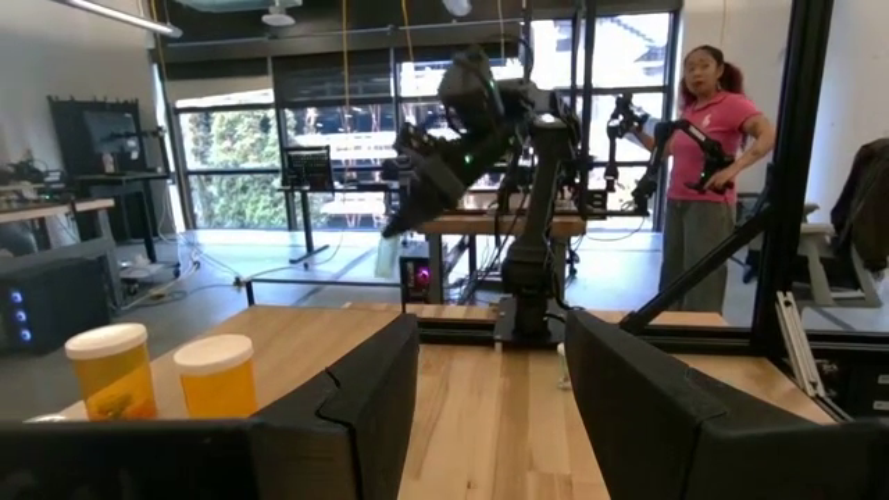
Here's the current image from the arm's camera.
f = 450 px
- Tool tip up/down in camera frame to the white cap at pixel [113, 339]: down
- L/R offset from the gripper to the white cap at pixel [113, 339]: 10 inches to the left
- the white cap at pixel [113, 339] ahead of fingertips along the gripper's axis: 7 inches
